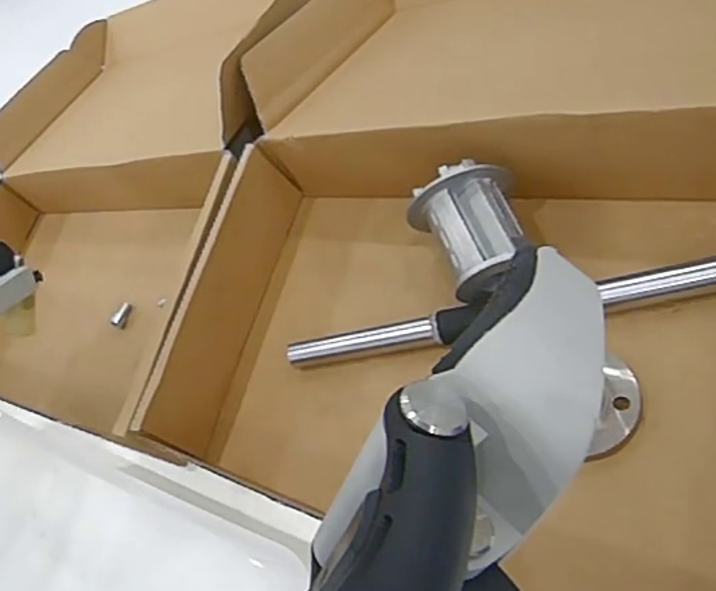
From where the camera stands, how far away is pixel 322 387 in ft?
1.359

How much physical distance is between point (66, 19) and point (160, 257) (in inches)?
93.67

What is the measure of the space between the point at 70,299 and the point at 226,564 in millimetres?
285

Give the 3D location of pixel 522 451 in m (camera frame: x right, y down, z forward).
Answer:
(0.020, 0.019, 0.093)

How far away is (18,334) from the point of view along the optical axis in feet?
1.813

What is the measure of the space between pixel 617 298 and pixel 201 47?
0.438 meters

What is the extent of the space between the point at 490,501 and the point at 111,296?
19.63 inches

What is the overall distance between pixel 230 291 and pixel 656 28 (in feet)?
0.931

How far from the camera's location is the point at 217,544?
15.94 inches

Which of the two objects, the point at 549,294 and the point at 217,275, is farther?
the point at 217,275

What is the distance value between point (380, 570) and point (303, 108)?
1.362 ft

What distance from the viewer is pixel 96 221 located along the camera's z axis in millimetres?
590

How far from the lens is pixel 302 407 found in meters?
0.414

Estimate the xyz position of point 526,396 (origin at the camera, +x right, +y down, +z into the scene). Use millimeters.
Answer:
(21, 13, 94)

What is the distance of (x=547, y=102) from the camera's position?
36.1 cm

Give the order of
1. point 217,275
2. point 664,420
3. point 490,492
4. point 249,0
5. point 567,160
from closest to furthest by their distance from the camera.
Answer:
point 490,492
point 664,420
point 567,160
point 217,275
point 249,0

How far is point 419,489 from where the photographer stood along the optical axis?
8.1 cm

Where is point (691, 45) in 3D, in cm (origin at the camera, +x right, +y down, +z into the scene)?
(16.4, -12.5, 36.4)

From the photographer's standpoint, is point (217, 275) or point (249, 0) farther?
point (249, 0)

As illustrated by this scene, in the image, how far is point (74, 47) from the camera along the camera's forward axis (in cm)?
66.5

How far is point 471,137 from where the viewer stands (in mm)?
384

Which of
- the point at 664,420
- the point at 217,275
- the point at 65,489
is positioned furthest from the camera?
the point at 65,489
